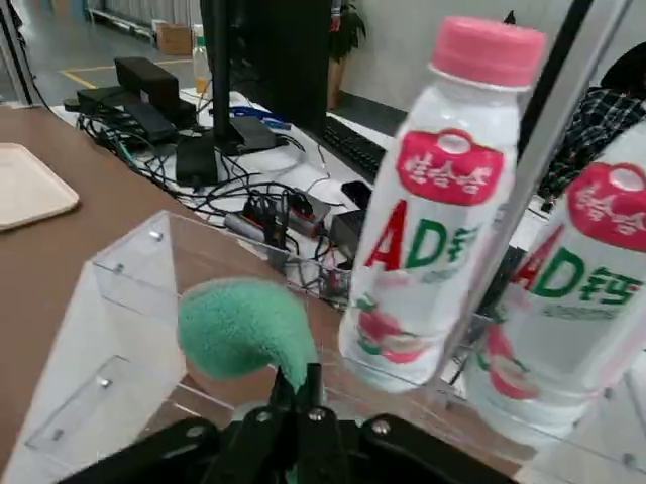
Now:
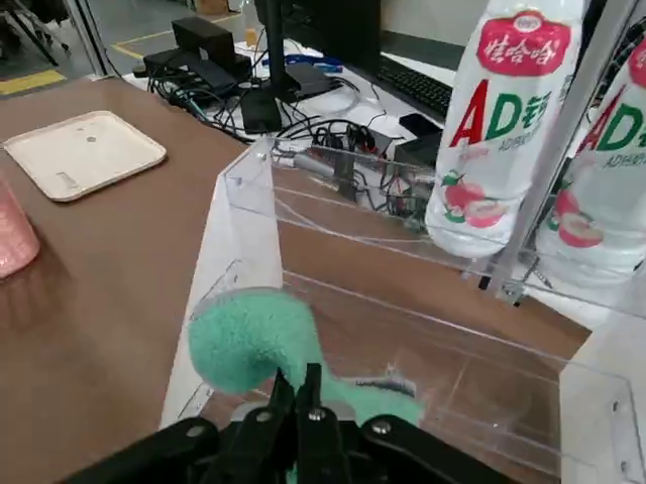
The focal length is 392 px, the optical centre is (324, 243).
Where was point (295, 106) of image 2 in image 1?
[235, 160]
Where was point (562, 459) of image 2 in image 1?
out of view
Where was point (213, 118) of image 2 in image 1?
[144, 165]
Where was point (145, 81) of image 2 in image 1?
[76, 116]
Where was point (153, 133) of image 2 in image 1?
[68, 176]
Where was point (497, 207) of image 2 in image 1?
[417, 343]
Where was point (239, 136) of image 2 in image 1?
[169, 188]
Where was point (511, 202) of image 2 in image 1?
[434, 338]
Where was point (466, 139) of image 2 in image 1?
[382, 264]
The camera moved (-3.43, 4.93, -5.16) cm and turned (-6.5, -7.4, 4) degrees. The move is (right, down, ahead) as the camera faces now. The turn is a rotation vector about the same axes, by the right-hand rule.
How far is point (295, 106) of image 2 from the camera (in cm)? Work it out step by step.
Same point in image 1: (235, 160)
Lens distortion: small
Corrected for the turn = (235, 160) rotated by (6.5, 7.4, -4) degrees = (278, 119)
Disparity in x = 278 - 295 = -17 px
Pixels from centre = 278 - 324 = -46 px
Depth = (focal length · move right - pixels from centre · move ahead) / disparity = (392 · (-3.43) - (-46) · (-5.16)) / (-17) = (-1344.56 - 237.36) / (-17) = -1581.92 / (-17) = 93.1 cm
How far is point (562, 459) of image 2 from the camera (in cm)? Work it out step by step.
Same point in image 1: out of view, so can't triangulate
Depth by eye ≈ 35.6 cm
